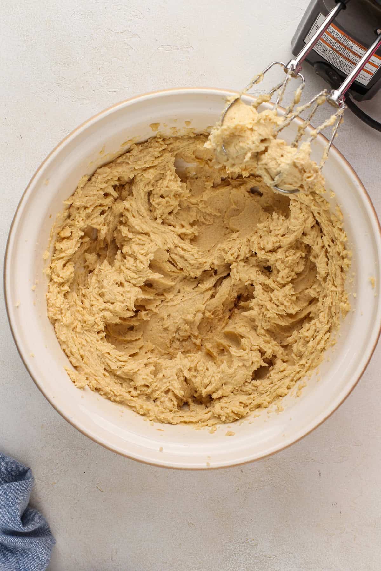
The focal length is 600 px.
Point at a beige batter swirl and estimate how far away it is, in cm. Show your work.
Position in the image: (193, 285)
Opposite edges: (51, 258), (346, 311)
Apparent size = √((346 − 51)² + (311 − 258)²) = 300 px
Actual size ≈ 21.0 cm
Distance from the camera = focal length × actual size / apparent size = 600 × 21.0 / 300 = 42.0 cm
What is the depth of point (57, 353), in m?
0.390
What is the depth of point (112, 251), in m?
0.430
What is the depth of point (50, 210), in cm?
38.0
